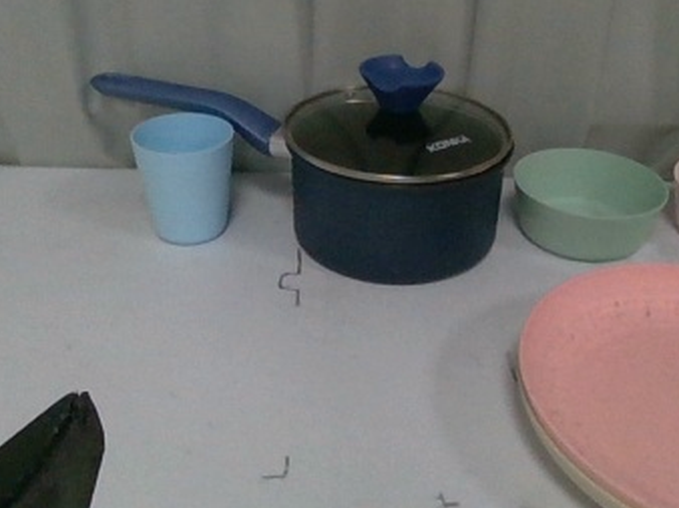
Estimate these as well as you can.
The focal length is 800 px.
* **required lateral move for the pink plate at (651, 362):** right
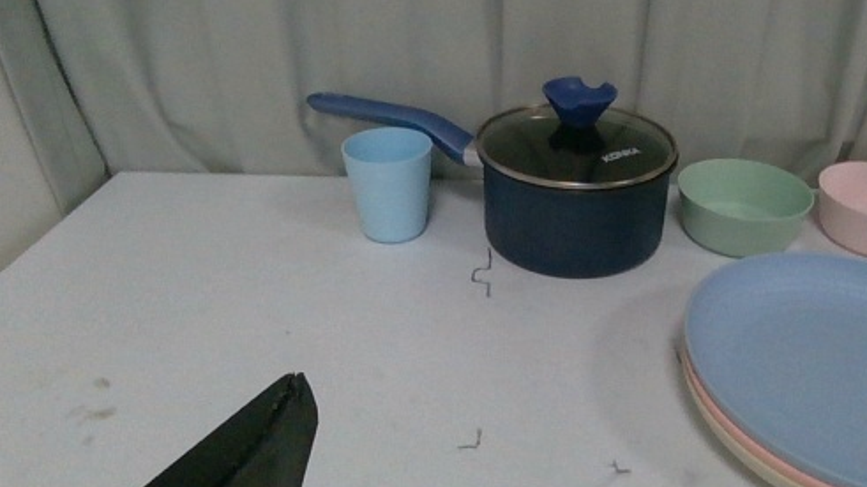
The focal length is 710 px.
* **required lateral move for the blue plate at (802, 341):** right
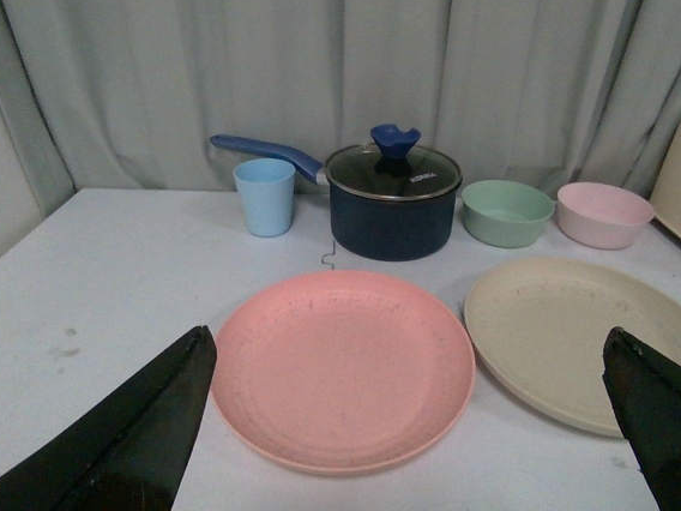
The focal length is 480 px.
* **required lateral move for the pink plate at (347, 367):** left
